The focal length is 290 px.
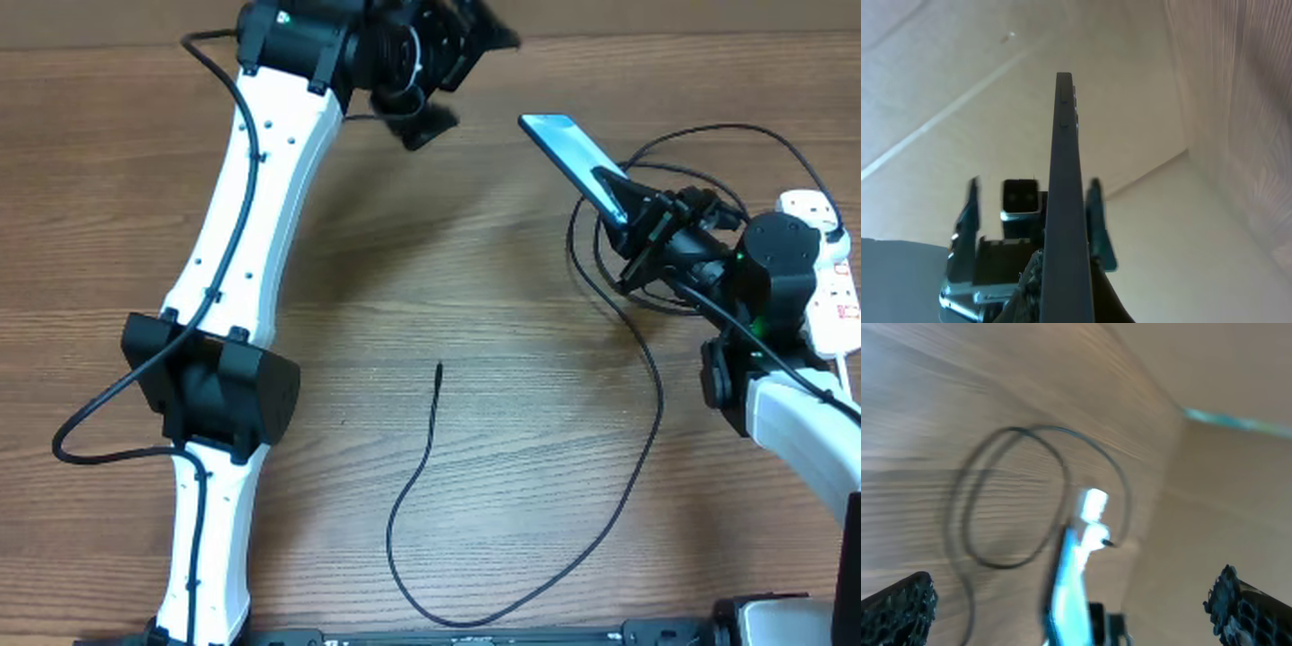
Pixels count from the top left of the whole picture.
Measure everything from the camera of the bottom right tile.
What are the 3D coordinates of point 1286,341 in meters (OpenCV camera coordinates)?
(0.264, -0.179, 0.360)

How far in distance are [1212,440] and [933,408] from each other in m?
0.718

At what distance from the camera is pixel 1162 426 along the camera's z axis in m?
0.724

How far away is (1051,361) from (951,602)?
0.345 meters

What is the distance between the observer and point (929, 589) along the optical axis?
0.308 feet

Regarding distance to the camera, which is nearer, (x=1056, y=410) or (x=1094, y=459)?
(x=1056, y=410)

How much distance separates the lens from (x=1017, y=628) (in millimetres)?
513

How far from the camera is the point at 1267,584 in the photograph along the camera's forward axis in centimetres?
68.6

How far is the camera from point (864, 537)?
0.276 metres

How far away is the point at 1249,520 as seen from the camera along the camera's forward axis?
72.2 centimetres

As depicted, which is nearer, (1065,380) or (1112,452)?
(1065,380)

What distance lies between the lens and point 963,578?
38.5 centimetres

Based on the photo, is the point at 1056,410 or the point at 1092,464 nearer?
the point at 1056,410

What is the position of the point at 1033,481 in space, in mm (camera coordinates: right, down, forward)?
(-63, -5, 433)

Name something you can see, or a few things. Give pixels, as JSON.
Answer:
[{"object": "blurred phone", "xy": [1066, 583]}]

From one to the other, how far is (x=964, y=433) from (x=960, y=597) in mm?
220

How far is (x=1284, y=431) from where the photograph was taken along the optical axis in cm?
69.4

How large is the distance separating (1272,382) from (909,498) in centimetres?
55.5
